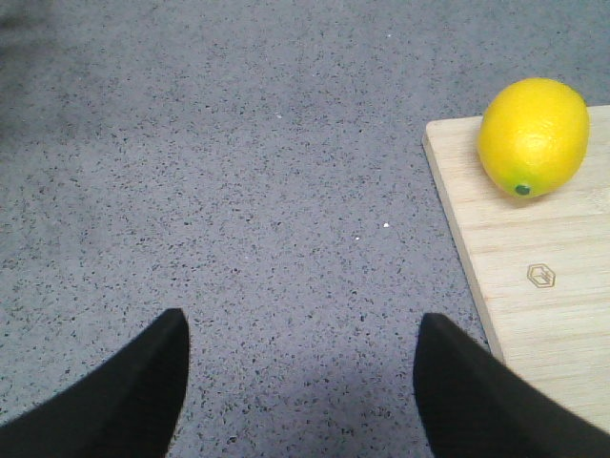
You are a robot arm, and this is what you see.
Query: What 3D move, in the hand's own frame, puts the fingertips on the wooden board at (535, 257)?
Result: Right by 0.151 m, down by 0.064 m and forward by 0.176 m.
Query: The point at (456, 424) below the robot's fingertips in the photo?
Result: Yes.
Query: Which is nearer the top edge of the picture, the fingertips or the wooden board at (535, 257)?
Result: The wooden board at (535, 257).
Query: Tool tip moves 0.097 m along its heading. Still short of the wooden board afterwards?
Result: Yes.
